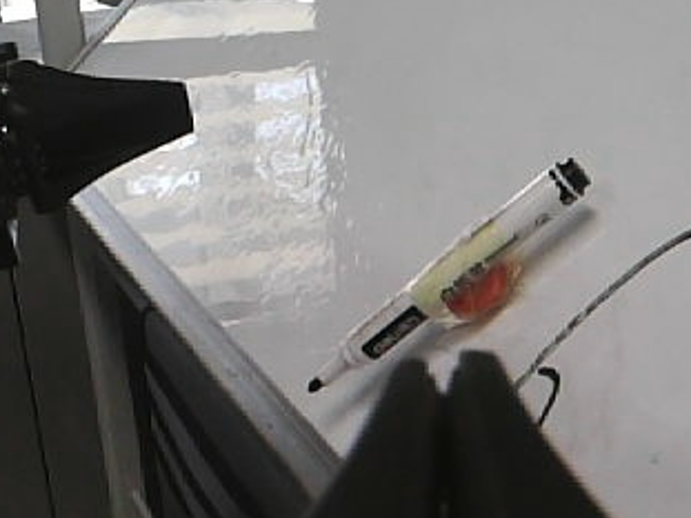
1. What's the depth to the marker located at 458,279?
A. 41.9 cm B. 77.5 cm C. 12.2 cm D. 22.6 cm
A
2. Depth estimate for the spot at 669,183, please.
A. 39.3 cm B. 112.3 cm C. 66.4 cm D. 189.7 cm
A
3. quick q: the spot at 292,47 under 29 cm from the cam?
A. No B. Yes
A
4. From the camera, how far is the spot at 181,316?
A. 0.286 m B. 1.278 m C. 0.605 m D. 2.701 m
C
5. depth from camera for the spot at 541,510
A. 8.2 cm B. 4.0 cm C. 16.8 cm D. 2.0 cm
A
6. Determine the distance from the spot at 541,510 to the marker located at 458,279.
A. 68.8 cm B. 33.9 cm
B
